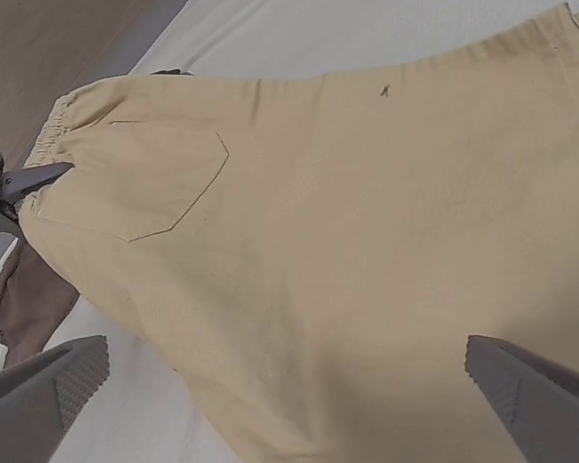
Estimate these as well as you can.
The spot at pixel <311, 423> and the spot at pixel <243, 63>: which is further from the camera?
Measured from the camera, the farther of the spot at pixel <311, 423> and the spot at pixel <243, 63> is the spot at pixel <243, 63>.
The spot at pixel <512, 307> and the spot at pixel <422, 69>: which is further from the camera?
Measured from the camera, the farther of the spot at pixel <512, 307> and the spot at pixel <422, 69> is the spot at pixel <422, 69>.
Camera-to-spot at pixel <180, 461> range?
The camera sees the spot at pixel <180, 461> at a depth of 23.5cm.
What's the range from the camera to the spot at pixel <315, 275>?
Relative to the camera, the spot at pixel <315, 275> sits at a depth of 22.4cm.
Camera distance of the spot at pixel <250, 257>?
In camera coordinates, the spot at pixel <250, 257> has a depth of 24.8cm.
